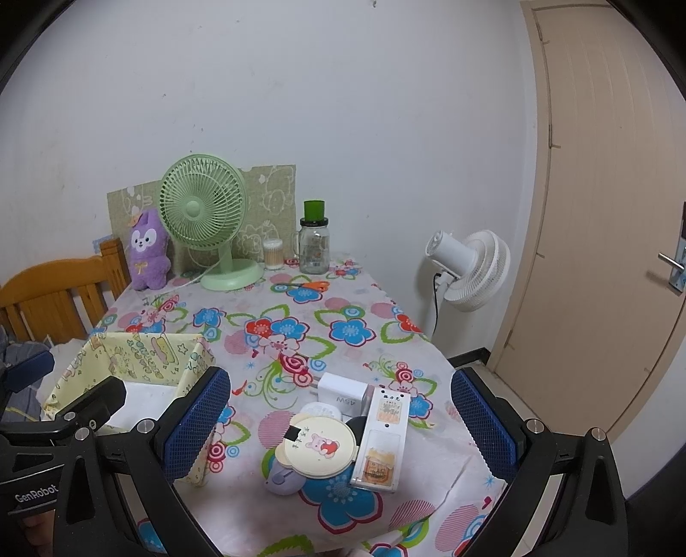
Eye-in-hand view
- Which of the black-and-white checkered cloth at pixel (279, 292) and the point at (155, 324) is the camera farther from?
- I can't tell, because I don't see any black-and-white checkered cloth.
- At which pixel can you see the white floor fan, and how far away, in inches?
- (472, 268), 29.8 inches
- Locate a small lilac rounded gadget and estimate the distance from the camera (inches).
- (281, 476), 8.5 inches
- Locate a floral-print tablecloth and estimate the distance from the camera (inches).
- (300, 330), 18.3 inches
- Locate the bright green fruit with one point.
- This image doesn't seem to have a bright green fruit in it.
